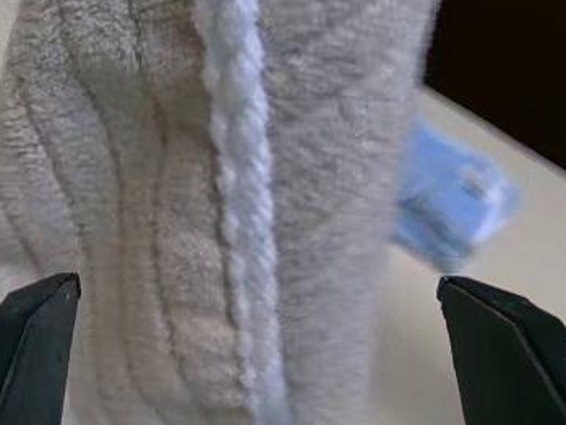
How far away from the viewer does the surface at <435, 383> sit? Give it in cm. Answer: 41.8 centimetres
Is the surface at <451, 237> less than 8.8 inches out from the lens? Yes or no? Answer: No
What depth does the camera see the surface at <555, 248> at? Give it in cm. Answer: 63.2 centimetres
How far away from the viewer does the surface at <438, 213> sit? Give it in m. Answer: 0.530 metres
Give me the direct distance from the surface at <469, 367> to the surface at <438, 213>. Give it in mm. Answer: 426 millimetres
